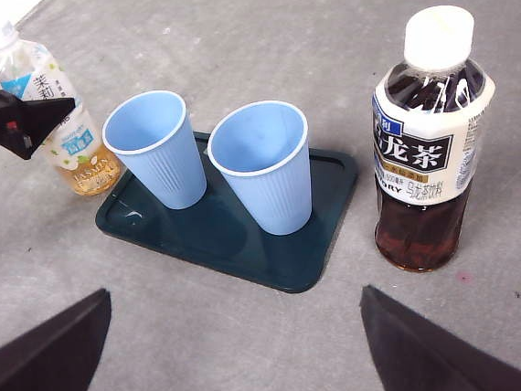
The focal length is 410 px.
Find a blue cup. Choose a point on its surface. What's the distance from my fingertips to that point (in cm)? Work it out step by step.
Where the fingertips would meet: pixel (239, 300), depth: about 12.3 cm
Blue cup: pixel (148, 133), depth: about 42.4 cm
Forward = object depth - fingertip depth = 42.4 - 12.3 = 30.1 cm
Right of the fingertips: about -9.1 cm
Down from the fingertips: about -9.9 cm
Distance = sqrt(forward^2 + right^2 + down^2) = sqrt(30.1^2 + (-9.1)^2 + (-9.9)^2) = 33.0 cm
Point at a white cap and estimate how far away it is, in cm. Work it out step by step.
Pixel: (439, 33)
Edge pixels: (436, 70), (441, 5)
Size in pixels = sqrt((441 - 436)^2 + (70 - 5)^2) = 65 px
True size: about 3.4 cm
Distance = focal length * true size / size in pixels = 410 * 3.4 / 65 = 21.4 cm
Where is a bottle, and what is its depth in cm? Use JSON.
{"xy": [430, 101], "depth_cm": 21.3}
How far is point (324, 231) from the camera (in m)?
0.380
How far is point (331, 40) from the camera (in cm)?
54.9
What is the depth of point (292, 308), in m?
0.351
